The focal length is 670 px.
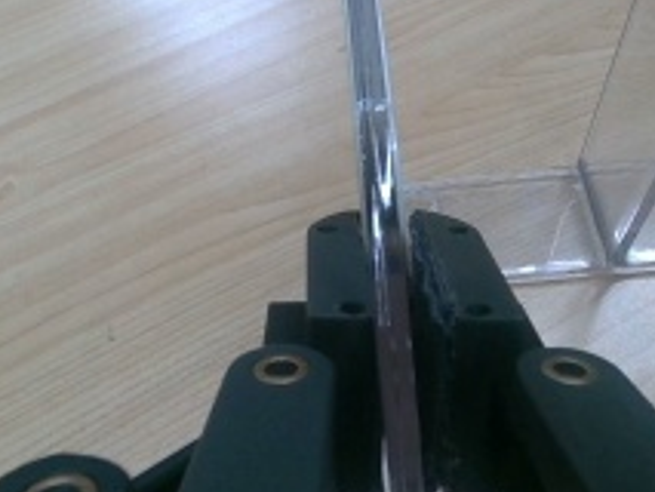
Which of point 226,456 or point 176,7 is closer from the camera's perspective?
point 226,456

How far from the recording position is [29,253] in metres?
0.258

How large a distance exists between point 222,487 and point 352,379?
0.029 metres

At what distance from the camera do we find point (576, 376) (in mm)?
76

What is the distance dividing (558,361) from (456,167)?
0.189 metres

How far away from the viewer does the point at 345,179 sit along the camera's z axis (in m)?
0.262

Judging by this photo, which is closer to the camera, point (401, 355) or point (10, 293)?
point (401, 355)

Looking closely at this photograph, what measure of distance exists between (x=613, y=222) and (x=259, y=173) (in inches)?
5.30

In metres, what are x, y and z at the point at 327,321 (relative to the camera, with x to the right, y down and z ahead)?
(0.000, 0.010, 0.084)

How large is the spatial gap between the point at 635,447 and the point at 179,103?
0.265 metres

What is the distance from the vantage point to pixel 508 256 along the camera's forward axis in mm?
234

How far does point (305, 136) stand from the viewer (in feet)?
0.909

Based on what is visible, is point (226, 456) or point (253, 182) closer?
point (226, 456)

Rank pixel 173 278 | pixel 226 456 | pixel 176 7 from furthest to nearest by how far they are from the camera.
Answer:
pixel 176 7
pixel 173 278
pixel 226 456

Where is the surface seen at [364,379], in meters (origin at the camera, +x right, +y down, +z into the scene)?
(0.005, 0.017, 0.085)

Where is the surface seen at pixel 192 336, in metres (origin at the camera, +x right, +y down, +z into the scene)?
(-0.046, 0.031, 0.230)

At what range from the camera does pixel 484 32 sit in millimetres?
301

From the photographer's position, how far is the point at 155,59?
31.5cm

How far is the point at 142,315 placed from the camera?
0.777ft

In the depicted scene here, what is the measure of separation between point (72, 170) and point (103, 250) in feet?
0.152

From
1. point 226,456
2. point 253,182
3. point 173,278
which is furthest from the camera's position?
point 253,182

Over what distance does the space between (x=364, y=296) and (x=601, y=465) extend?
0.128 feet

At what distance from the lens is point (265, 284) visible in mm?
239
